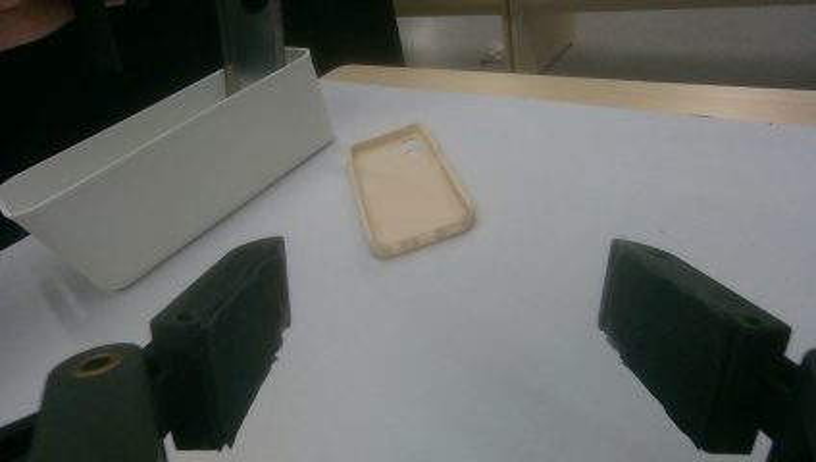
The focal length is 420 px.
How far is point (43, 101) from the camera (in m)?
0.806
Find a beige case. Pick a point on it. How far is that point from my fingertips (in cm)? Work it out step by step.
Where the fingertips would meet: at (440, 255), depth ≈ 11.2 cm
Beige case: at (418, 210), depth ≈ 33.4 cm
Ahead = object depth − fingertip depth = 33.4 − 11.2 = 22.2 cm
Right of the fingertips ≈ 0.0 cm
Down from the fingertips ≈ -2.2 cm
Straight-line distance = √(ahead² + right² + down²) = √(22.2² + 0.0² + (-2.2)²) = 22.3 cm
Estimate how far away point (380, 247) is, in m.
0.303
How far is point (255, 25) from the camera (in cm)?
38.9
